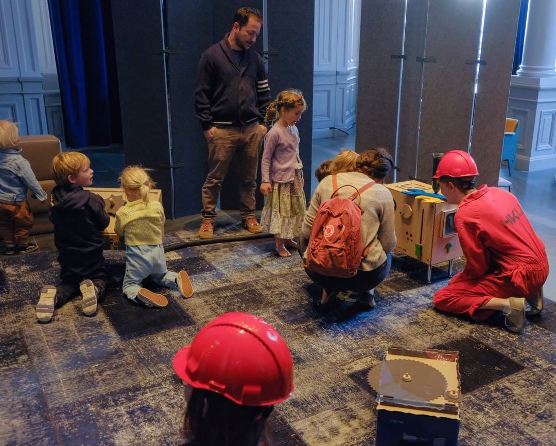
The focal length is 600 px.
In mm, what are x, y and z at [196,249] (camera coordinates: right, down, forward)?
(-578, 184, 4234)

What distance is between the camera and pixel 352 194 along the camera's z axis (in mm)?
3045

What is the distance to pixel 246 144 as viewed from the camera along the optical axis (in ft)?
14.4

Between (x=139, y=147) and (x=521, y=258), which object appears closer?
(x=521, y=258)

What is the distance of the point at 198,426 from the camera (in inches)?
53.1

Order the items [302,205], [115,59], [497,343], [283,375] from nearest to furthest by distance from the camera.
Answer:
1. [283,375]
2. [497,343]
3. [302,205]
4. [115,59]

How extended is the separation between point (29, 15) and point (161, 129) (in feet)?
9.83

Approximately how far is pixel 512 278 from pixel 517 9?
85.6 inches

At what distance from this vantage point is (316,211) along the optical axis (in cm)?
323

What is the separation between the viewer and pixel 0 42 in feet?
21.3

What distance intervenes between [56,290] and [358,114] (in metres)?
2.83

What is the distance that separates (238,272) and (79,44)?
479cm

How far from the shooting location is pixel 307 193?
5309 mm

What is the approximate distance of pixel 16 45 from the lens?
6598 mm

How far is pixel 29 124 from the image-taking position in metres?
6.99

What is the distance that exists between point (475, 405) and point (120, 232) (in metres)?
2.03

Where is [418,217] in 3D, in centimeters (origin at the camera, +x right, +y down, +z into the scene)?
(85, -4, 361)

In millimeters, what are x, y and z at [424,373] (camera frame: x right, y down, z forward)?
(490, 502, 1994)

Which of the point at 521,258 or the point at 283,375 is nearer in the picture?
the point at 283,375

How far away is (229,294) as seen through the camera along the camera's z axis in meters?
3.50

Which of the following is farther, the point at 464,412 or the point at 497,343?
the point at 497,343

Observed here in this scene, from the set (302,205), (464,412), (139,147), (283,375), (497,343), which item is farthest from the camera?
(139,147)

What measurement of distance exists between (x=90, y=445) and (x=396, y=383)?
1160 mm
